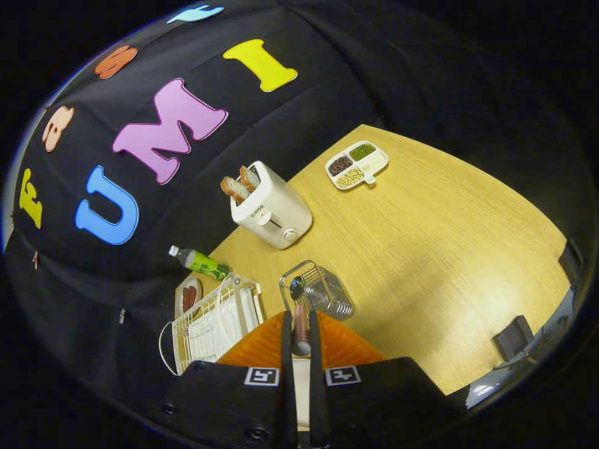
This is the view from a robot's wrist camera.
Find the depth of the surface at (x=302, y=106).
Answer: Roughly 64.0 centimeters
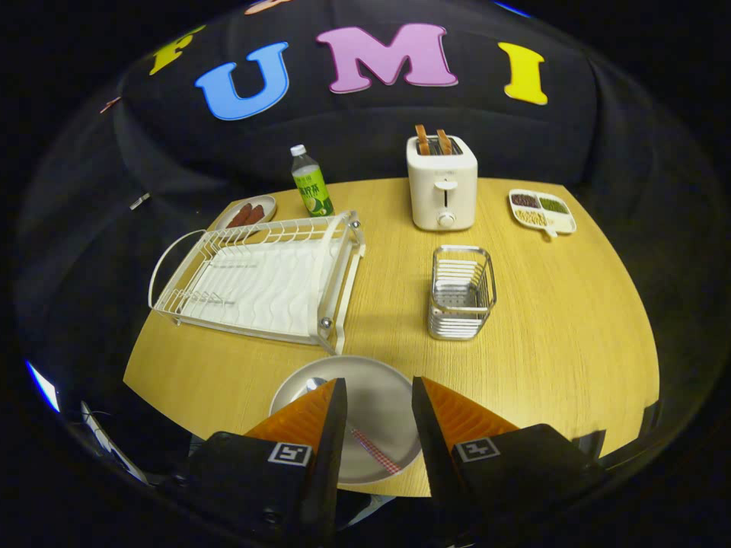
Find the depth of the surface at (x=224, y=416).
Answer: Roughly 26.5 centimeters
